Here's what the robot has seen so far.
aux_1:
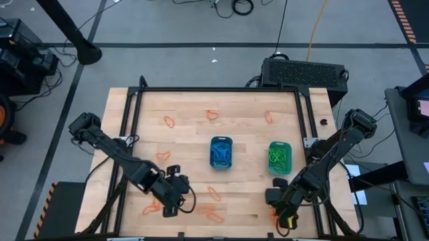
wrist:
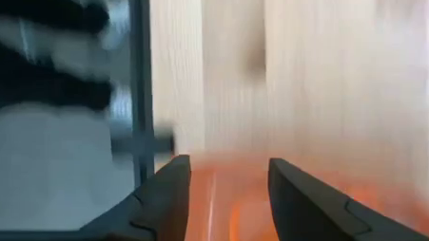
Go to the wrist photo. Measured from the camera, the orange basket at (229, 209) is 224 mm away.
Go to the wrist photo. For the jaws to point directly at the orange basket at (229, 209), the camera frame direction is down.
